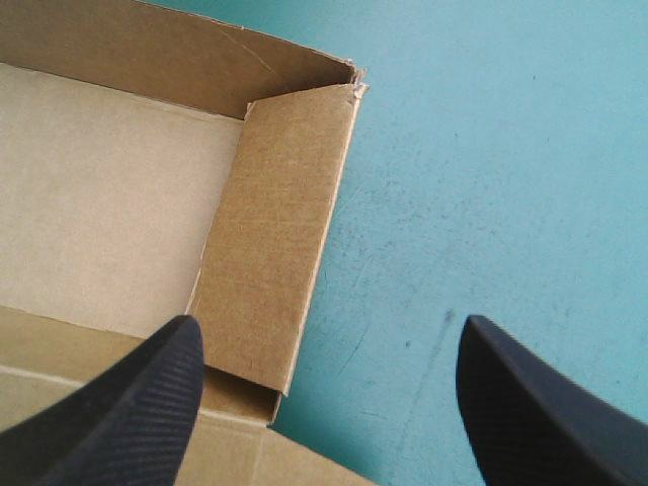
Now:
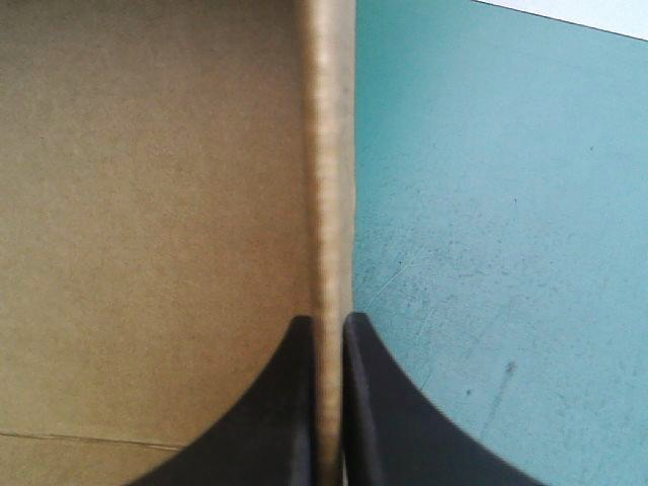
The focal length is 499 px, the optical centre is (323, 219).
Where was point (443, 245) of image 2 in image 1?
[381, 186]
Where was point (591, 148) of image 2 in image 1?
[534, 77]
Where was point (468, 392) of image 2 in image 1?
[406, 343]
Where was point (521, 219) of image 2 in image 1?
[462, 156]
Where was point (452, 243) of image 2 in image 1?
[389, 184]
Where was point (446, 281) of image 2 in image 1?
[383, 227]
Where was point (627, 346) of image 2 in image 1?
[560, 288]
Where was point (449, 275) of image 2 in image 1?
[386, 220]
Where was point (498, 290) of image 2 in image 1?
[437, 234]
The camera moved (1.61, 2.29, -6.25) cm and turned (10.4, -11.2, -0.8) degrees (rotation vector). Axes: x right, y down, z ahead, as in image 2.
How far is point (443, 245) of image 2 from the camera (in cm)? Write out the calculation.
Same point in image 1: (381, 186)
Lens distortion: small
With the camera's turn undone = (381, 186) rotated by (-10.4, 11.2, 0.8) degrees = (484, 279)
Shift in x = 484 - 443 = 41 px
Pixels from centre = 484 - 323 = 161 px
Depth = (focal length * move right - pixels from centre * move ahead) / shift = (499 * 1.61 - 161 * (-6.25)) / 41 = (803.39 - (-1006.25)) / 41 = 1809.64 / 41 = 44.1 cm
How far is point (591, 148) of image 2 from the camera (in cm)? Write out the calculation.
Same point in image 1: (534, 77)
Lens distortion: small
With the camera's turn undone = (534, 77) rotated by (-10.4, 11.2, 0.8) degrees = (652, 165)
Shift in x = 652 - 591 = 61 px
Pixels from centre = 652 - 323 = 329 px
Depth = (focal length * move right - pixels from centre * move ahead) / shift = (499 * 1.61 - 329 * (-6.25)) / 61 = (803.39 - (-2056.25)) / 61 = 2859.64 / 61 = 46.9 cm
